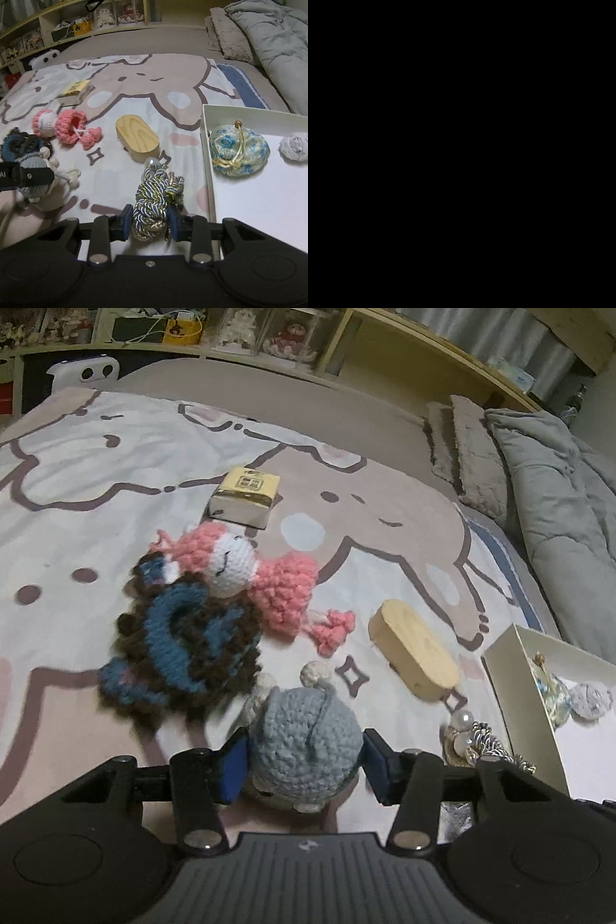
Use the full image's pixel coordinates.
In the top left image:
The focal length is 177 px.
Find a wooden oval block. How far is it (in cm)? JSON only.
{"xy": [137, 137], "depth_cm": 24.8}
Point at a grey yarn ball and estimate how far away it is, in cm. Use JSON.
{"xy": [300, 146], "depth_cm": 19.2}
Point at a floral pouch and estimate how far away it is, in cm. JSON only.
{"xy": [239, 150], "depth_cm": 20.0}
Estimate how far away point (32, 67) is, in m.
0.75
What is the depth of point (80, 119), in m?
0.27
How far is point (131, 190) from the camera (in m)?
0.21
